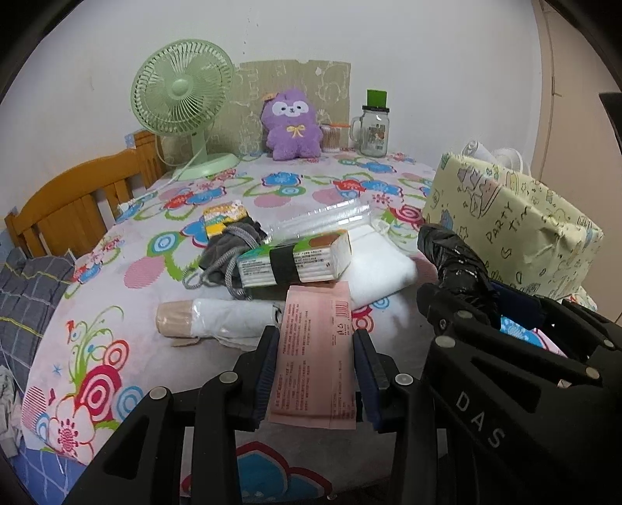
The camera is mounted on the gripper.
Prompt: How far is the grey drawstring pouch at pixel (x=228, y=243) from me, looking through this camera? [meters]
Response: 0.188 meters.

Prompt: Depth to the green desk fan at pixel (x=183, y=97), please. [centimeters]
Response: Estimated at 31.5 centimeters.

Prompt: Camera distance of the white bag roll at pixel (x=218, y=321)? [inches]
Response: About 6.0 inches from the camera.

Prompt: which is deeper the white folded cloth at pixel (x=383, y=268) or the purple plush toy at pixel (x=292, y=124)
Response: The purple plush toy is the farther one.

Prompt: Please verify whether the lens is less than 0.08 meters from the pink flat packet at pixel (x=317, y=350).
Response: no

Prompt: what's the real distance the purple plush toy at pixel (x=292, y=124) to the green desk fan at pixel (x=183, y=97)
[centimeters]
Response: My estimate is 26.9 centimeters.

